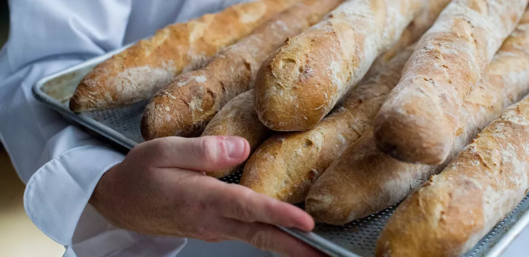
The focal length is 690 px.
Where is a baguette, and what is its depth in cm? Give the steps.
Location: (319, 141)
Endpoints: (254, 190), (413, 49)
Size in the image = √((413 - 254)² + (190 - 49)²) = 213 px
Real size ≈ 16.0 cm
Distance from the camera = focal length × real size / size in the image = 690 × 16.0 / 213 = 51.8 cm
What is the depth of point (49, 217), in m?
0.566
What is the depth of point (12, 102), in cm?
67.1
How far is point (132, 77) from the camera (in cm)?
62.7
